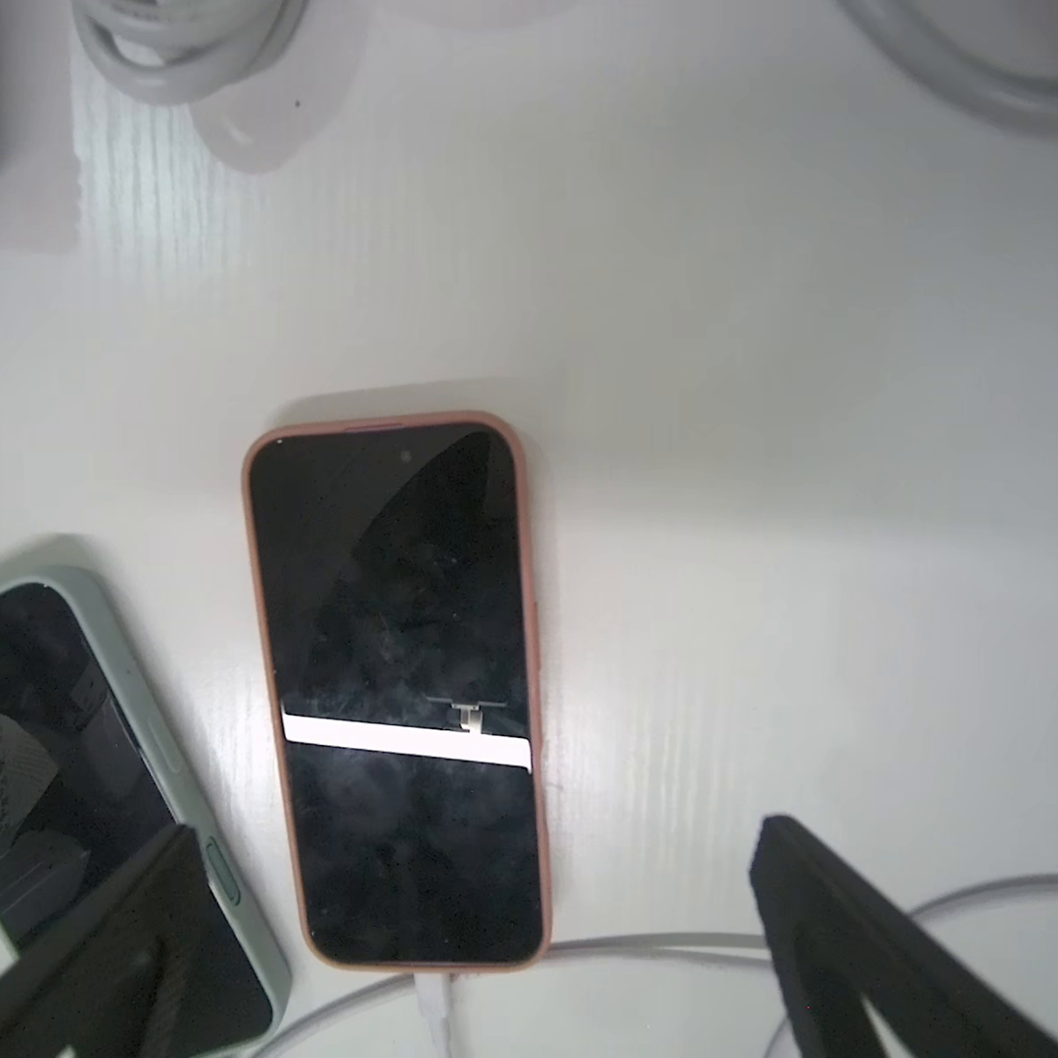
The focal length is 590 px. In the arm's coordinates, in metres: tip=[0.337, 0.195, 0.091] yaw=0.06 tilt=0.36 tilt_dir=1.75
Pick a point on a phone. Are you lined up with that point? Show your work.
Phone: at (390, 504)
Spot straight below the gripper: (488, 694)
Offset right in the picture ~ -0.026 m
Offset up in the picture ~ 0.048 m
Picture right, in the arm's axes = (cos(yaw), sin(yaw)) = (cos(0.06), sin(0.06)) = (0.998, 0.060)
Picture up, in the arm's axes = (-sin(yaw), cos(yaw)) = (-0.060, 0.998)
Move = offset right * picture right + offset up * picture up = -0.026 * (0.998, 0.060) + 0.048 * (-0.060, 0.998) = (-0.029, 0.046) m
New position = tip + move = (0.337, 0.195) + (-0.029, 0.046) = (0.308, 0.241) m
Distance to move = sqrt((-0.029)**2 + 0.046**2) = 0.054 m
Lined up (within 0.02 m)? 0.054 >= 0.02, so no
